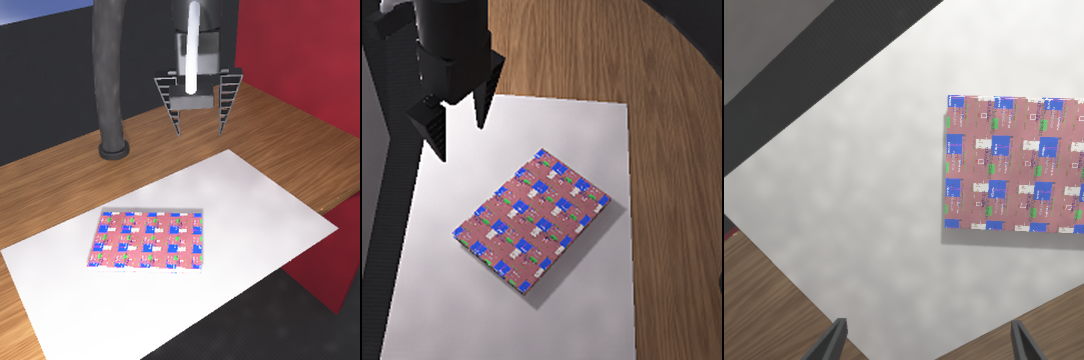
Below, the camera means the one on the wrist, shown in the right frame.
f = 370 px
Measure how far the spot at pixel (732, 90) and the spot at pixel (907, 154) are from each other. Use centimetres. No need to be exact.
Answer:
Straight line: 99 centimetres.
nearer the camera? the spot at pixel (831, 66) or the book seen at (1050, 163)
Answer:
That's the book seen at (1050, 163).
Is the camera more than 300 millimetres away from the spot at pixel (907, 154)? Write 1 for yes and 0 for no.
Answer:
1
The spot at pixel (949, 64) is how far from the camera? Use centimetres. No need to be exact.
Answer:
Somewhere near 40 centimetres.
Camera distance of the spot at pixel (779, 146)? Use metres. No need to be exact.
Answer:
Close to 0.47 metres.
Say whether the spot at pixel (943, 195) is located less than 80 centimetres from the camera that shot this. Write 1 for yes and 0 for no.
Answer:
1
